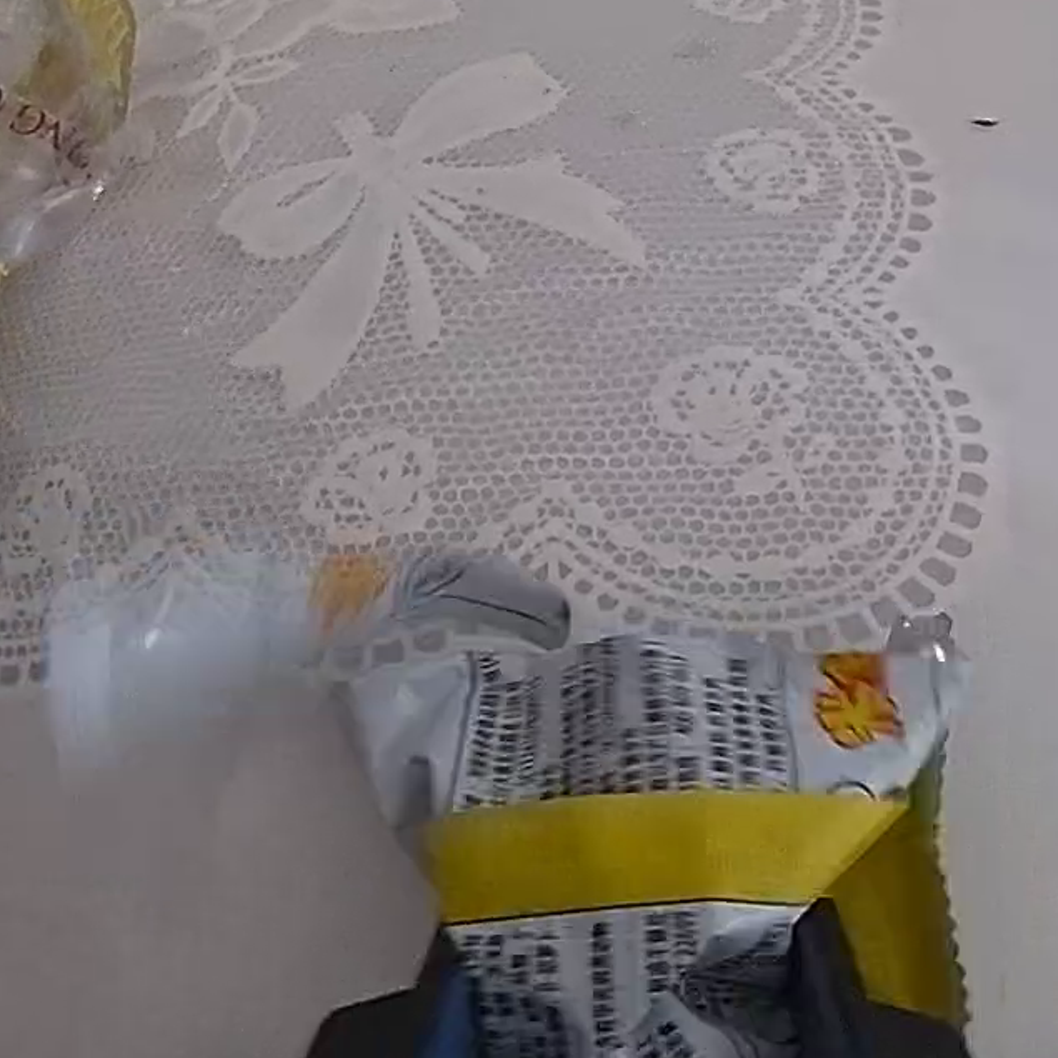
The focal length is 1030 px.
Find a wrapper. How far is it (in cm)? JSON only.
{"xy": [622, 817], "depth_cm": 10.5}
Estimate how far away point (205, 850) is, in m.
0.133
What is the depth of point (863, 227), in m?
0.161
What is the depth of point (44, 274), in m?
0.163
